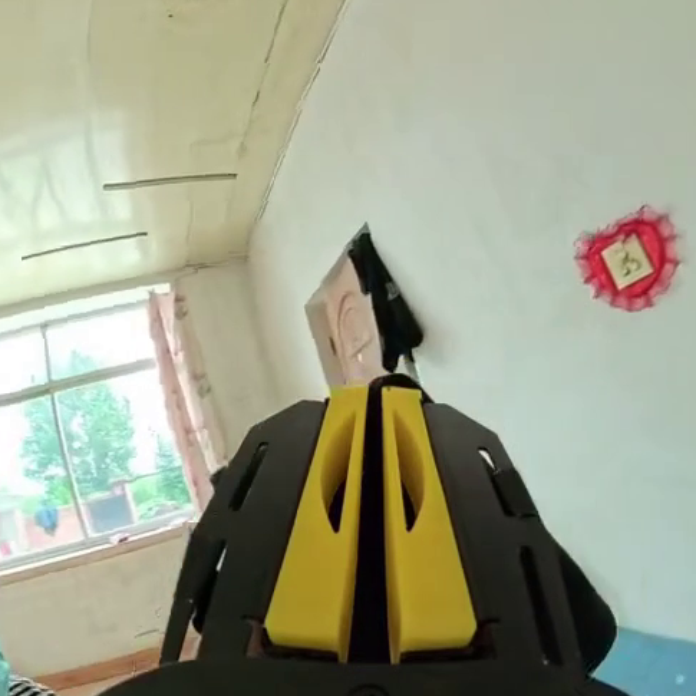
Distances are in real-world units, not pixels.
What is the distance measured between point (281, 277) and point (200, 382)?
131.2 centimetres

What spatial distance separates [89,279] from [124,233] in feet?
2.748

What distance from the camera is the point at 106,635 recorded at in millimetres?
2694

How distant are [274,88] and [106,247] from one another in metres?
2.134

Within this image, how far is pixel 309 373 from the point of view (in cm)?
326.1

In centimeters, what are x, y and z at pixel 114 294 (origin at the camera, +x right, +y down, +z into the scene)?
(-249.8, -61.7, 393.8)

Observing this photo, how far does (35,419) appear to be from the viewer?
3.363 m

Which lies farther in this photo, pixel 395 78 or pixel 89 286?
pixel 89 286

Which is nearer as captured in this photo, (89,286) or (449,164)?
(449,164)

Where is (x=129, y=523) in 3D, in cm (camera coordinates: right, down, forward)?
(-210.6, 159.3, 328.8)

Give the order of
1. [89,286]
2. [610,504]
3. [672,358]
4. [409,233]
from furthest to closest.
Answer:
[89,286] → [409,233] → [610,504] → [672,358]

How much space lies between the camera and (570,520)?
116.6 centimetres

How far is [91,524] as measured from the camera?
3176 mm

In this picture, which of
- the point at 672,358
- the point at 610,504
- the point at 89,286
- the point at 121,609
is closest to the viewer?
the point at 672,358

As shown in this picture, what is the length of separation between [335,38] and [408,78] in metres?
0.872

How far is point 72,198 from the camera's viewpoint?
256.5 centimetres

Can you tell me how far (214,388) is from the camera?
386.5 centimetres

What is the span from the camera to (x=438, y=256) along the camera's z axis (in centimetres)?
162.9

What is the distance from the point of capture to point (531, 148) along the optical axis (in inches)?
43.96

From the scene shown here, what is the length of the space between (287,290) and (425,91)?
2166 mm

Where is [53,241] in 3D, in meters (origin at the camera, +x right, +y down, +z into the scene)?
(-2.511, -0.969, 2.911)

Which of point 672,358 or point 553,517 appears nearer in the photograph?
point 672,358

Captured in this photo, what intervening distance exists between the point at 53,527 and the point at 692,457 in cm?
460.9
